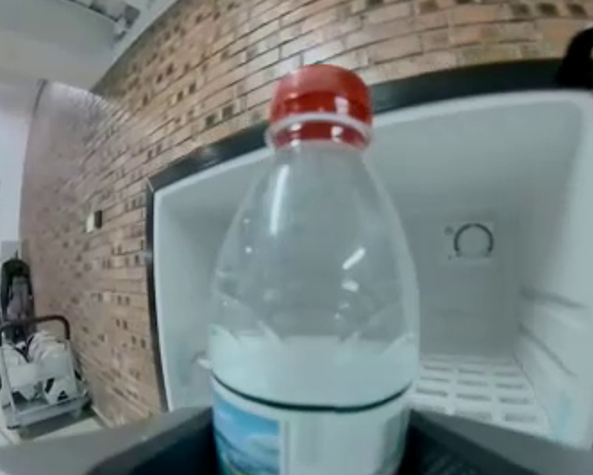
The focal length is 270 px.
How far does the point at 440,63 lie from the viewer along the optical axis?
491 mm

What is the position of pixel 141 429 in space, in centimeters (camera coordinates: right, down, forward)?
(-4.2, 4.9, 5.5)

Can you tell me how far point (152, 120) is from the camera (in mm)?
1090

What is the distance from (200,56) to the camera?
3.079 feet

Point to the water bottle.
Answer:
(315, 359)

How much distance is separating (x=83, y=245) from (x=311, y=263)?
6.815 ft

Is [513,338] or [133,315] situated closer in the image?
[513,338]

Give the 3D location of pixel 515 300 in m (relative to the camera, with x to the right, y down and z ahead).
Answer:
(0.252, 0.065, 0.250)

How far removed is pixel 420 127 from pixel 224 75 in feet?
2.959

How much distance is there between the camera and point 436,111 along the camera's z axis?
13.6cm

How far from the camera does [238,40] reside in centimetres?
83.1

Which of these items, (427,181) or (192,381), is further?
(192,381)

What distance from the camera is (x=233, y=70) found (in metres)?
0.825

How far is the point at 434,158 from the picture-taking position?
0.178 meters

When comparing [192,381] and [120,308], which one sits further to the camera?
[120,308]

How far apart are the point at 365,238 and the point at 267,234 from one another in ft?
0.076

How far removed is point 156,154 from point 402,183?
42.89 inches

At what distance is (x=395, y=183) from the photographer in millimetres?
231
